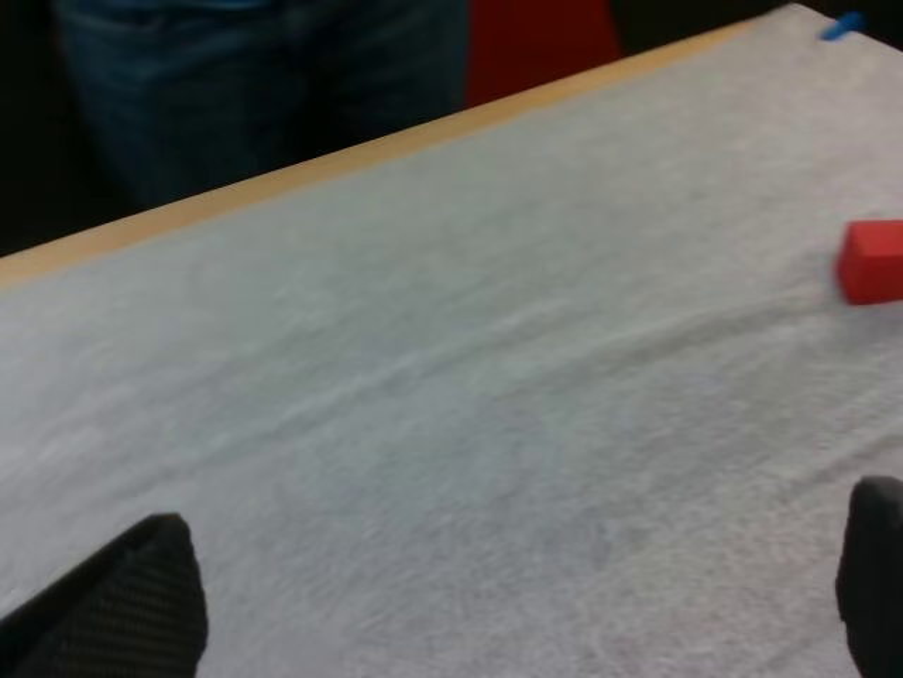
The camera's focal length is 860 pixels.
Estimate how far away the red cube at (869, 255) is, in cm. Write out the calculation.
Actual size ≈ 5.2 cm
Opposite edges: (869, 221), (869, 302)
Apparent size = 302 - 221 = 81 px
Depth = focal length * actual size / apparent size = 860 * 5.2 / 81 = 55.2 cm
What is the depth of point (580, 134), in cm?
73.7
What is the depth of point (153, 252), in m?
0.671
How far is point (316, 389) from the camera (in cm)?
54.4
